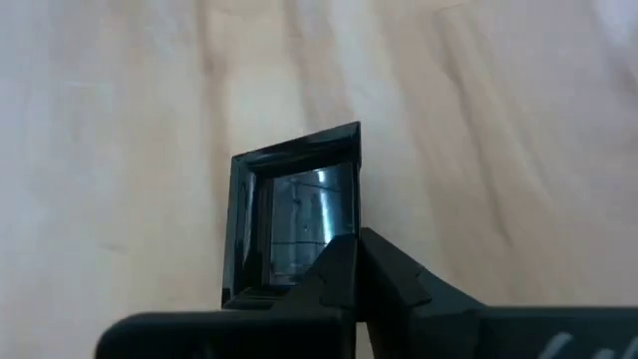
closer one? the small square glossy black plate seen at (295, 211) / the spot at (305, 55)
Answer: small square glossy black plate seen at (295, 211)
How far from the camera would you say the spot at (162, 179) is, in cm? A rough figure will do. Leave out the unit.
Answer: 15
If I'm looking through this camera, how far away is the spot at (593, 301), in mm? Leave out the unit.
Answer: 112
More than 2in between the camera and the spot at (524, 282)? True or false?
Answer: True.
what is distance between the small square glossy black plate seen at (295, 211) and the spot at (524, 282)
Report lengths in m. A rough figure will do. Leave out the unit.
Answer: 0.09
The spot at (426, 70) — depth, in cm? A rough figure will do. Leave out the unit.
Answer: 15
